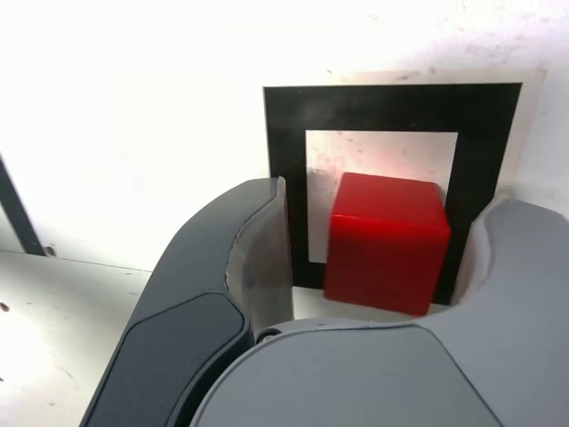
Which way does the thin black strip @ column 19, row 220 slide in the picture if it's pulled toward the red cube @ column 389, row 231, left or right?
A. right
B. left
A. right
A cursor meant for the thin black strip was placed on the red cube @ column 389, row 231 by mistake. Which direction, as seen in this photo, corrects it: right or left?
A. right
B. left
B. left
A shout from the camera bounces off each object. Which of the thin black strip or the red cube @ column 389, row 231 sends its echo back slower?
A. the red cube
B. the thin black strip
B. the thin black strip
